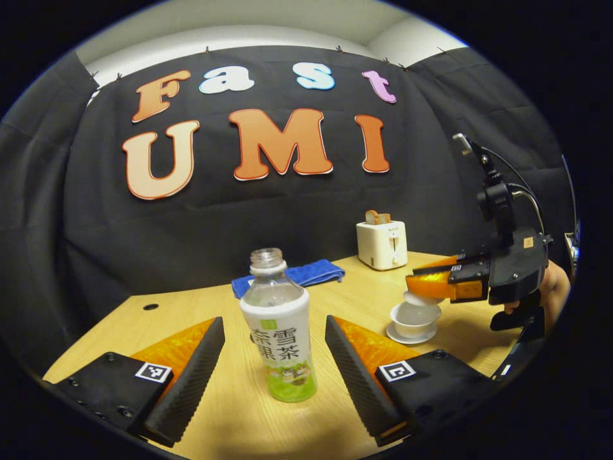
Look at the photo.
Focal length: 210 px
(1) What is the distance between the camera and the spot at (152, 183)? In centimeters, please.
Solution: About 53.9cm.
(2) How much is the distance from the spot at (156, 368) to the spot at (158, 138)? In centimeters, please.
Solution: Straight line: 79.1cm.
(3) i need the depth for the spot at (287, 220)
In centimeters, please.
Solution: Around 74.1cm.
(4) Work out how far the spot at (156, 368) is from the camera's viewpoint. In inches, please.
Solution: 2.0in from the camera.
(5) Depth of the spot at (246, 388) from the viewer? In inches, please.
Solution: That's 8.7in.
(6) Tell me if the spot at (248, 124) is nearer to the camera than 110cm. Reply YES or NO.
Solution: YES
